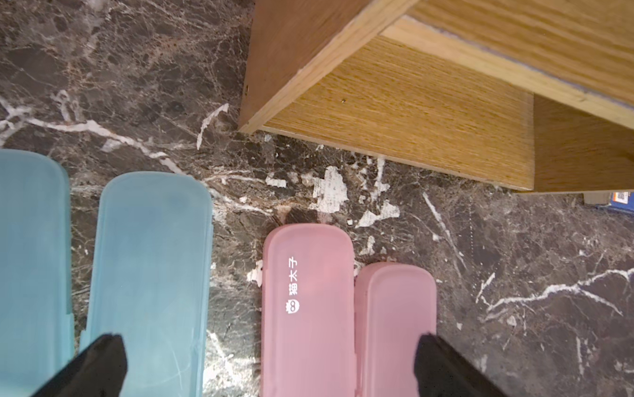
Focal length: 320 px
delta depth the spot at pixel column 417, row 184 vs the spot at pixel column 213, row 192? Report lengths in centimeters. Answer in a sentence. From the camera, the spot at pixel column 417, row 184 is more distant than the spot at pixel column 213, row 192 by 9.2 cm.
Between the spot at pixel column 529, row 227 and the spot at pixel column 198, row 359, which is further from where the shot was taken? Answer in a sentence. Of the two, the spot at pixel column 198, row 359 and the spot at pixel column 529, row 227, the farther is the spot at pixel column 529, row 227.
Please tell me the depth of the spot at pixel column 252, row 143 as seen from the camera. Report lengths in centimeters. Answer in a sentence. The spot at pixel column 252, row 143 has a depth from the camera of 25.2 cm.
For this image, determine the depth of the spot at pixel column 214, row 187. Report lengths in centimeters. Answer in a sentence. From where the picture was taken, the spot at pixel column 214, row 187 is about 23.7 cm away.
how far the spot at pixel column 288, row 326 from the spot at pixel column 214, row 187
Report lengths in centimeters. Answer in a sentence. From the spot at pixel column 288, row 326 to the spot at pixel column 214, row 187 it is 11.2 cm.
The spot at pixel column 288, row 326 is less than 13 cm from camera, true? (Y/N) N
dist the spot at pixel column 529, row 227 to the spot at pixel column 213, row 192? Report lengths in centimeters. Answer in a sentence. The direct distance between the spot at pixel column 529, row 227 and the spot at pixel column 213, row 192 works out to 35.5 cm.
